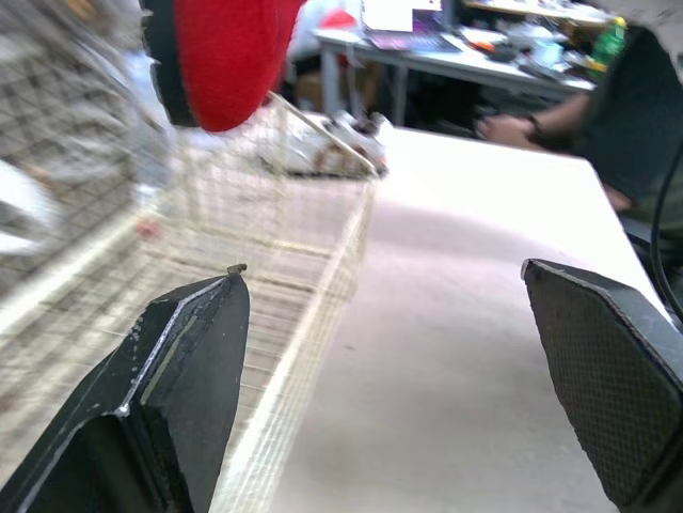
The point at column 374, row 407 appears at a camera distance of 10in.
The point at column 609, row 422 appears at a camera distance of 3in.
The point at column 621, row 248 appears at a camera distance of 16in.
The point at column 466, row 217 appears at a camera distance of 17in.
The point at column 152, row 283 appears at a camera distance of 13in.
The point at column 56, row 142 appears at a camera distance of 8in.
